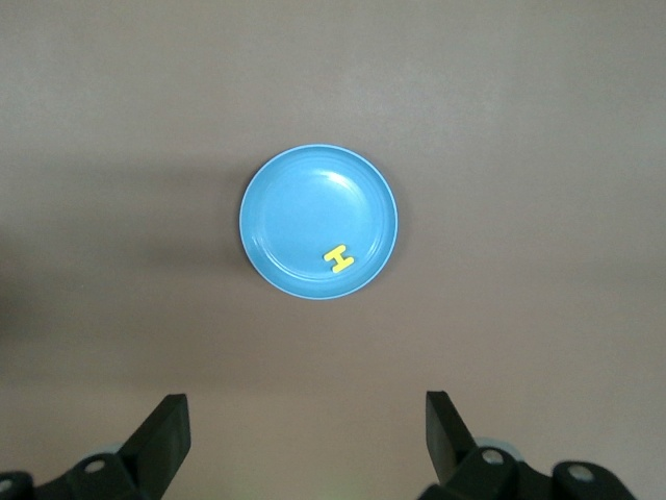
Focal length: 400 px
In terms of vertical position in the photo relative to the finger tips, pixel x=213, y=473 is further down.
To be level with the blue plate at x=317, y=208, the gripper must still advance 0.364 m.
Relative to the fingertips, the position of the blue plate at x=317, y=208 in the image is higher.
